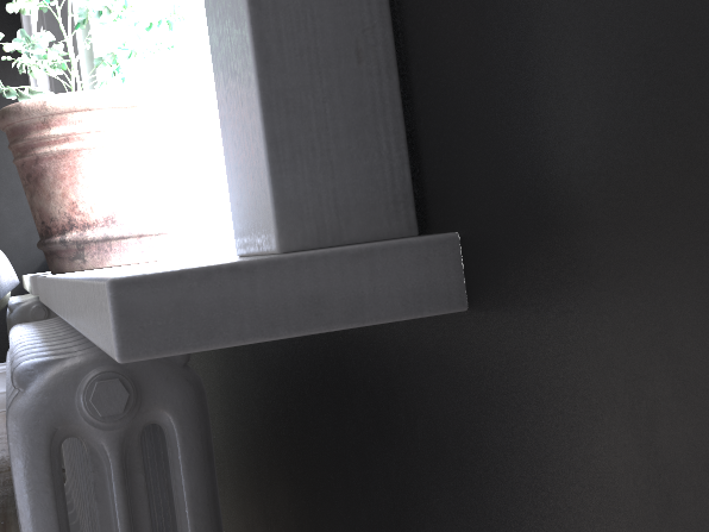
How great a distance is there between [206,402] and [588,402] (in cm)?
71

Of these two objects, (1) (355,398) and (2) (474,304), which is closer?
(2) (474,304)

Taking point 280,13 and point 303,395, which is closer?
point 280,13

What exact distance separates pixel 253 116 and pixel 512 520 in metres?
0.41

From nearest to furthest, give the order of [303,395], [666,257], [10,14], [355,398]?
1. [666,257]
2. [355,398]
3. [303,395]
4. [10,14]

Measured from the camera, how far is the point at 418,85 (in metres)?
0.94

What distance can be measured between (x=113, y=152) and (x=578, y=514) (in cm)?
147

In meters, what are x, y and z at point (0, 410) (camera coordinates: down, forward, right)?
(0.98, 7.12, -2.42)

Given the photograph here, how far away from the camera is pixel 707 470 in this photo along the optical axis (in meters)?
0.62

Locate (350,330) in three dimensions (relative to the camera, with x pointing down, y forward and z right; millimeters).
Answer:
(74, 1215, -5)

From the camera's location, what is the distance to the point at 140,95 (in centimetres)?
204

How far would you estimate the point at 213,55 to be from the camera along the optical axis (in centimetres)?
107

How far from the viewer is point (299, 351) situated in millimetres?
1444

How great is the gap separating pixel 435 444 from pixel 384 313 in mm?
194

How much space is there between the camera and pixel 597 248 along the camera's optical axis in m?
0.69

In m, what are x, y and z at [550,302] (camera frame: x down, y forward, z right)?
(0.03, 0.76, 0.14)

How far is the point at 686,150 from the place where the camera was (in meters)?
0.59

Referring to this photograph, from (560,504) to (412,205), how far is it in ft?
1.01

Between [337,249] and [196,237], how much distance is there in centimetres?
177

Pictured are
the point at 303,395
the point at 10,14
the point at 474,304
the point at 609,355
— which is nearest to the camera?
the point at 609,355

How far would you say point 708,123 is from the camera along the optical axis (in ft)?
1.88

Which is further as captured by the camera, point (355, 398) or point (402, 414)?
point (355, 398)

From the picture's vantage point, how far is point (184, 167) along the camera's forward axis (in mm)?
2588
